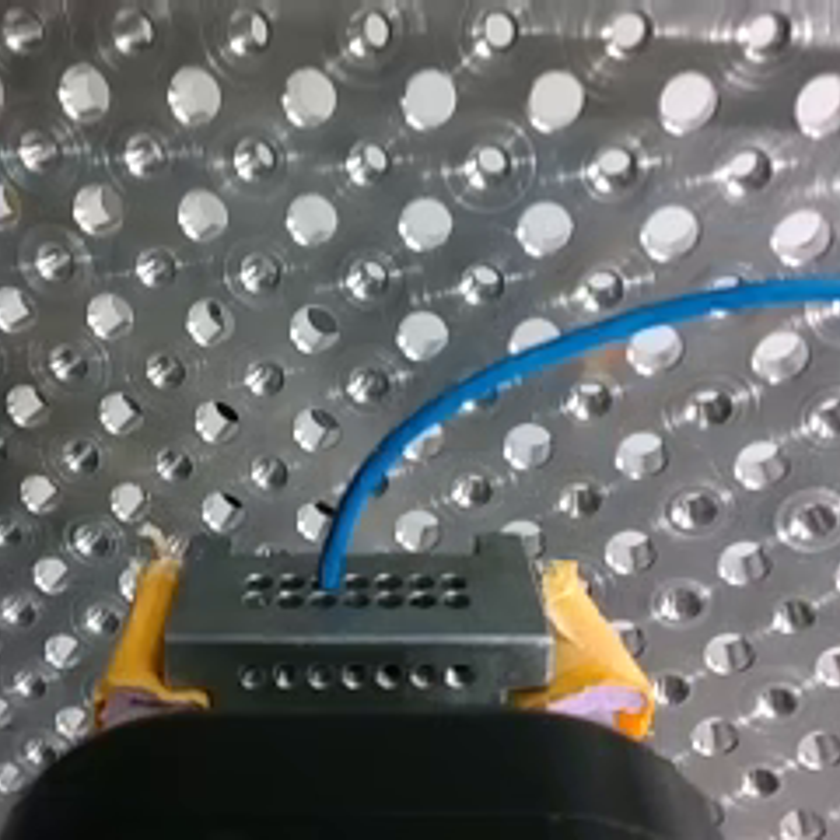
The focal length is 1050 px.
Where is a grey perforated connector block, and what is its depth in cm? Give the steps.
Position in the image: (428, 638)
Endpoints: (169, 626), (543, 621)
Size in pixels = √((543 − 169)² + (626 − 621)²) = 374 px
Actual size ≈ 4.1 cm
Distance = focal length × actual size / size in pixels = 1050 × 4.1 / 374 = 11.5 cm
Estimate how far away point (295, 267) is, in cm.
18.9
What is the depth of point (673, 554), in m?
0.20
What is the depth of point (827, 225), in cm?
16.7
